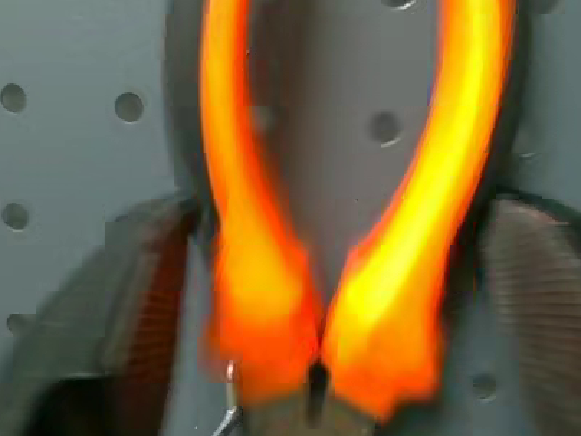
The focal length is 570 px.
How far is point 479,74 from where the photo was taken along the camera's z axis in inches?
3.56

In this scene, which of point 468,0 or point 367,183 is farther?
point 367,183

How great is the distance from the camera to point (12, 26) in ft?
0.387

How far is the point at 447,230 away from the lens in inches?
3.44

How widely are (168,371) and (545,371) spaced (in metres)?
0.052

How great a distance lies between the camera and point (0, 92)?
0.401 feet

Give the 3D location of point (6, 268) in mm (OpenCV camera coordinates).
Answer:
(-67, 12, 132)

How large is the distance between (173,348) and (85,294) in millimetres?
16

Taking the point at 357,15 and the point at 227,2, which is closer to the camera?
the point at 227,2

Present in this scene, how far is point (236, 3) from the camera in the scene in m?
0.080

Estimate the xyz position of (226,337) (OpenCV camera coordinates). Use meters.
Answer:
(-0.011, 0.020, 0.096)

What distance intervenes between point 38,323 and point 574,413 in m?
0.067

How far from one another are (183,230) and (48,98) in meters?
0.059

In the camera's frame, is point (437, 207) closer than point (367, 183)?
Yes

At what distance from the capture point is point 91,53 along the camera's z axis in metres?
0.118

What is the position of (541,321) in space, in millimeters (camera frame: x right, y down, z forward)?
(35, 14, 80)

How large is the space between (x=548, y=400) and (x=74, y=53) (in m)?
0.109

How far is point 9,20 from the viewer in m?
0.118

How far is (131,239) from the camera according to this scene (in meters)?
0.079

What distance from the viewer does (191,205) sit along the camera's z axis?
0.090 m
